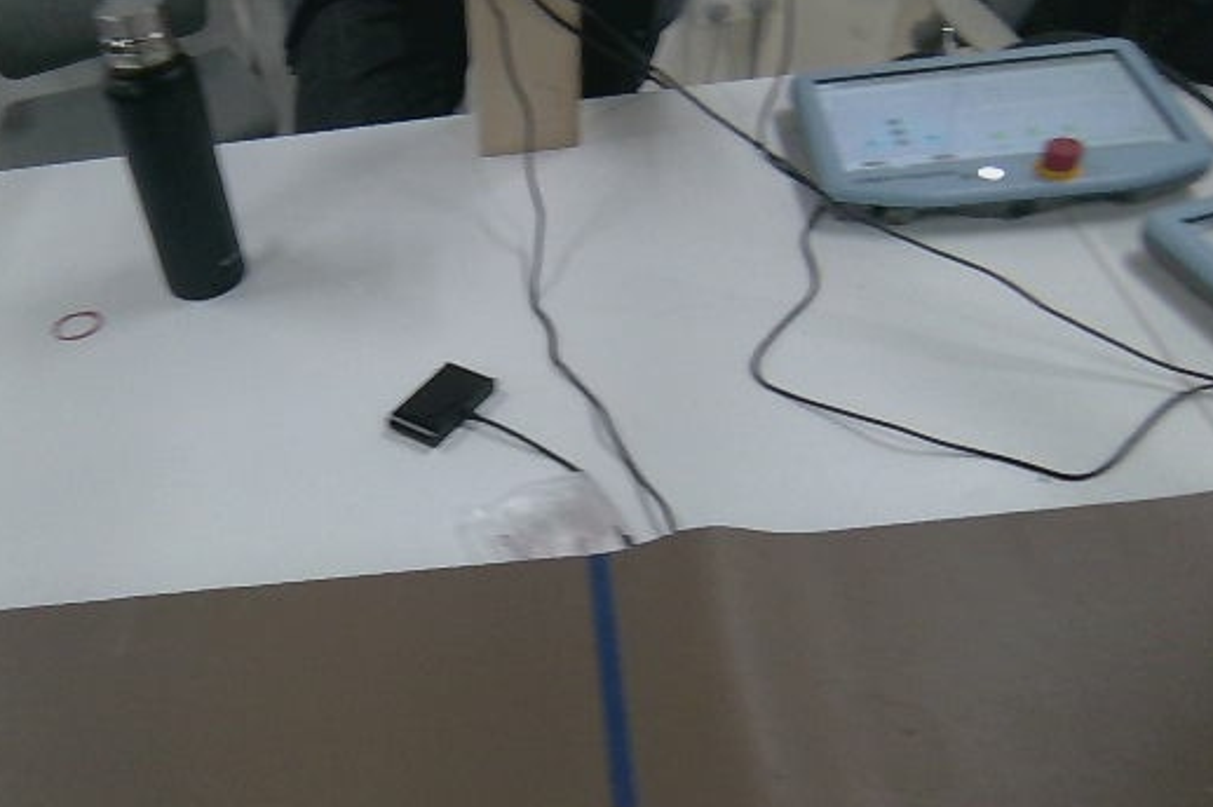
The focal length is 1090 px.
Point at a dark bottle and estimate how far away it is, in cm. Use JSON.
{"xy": [156, 99], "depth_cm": 78.7}
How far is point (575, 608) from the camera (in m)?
0.52
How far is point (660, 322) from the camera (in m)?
0.80
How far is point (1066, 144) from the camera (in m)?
0.82
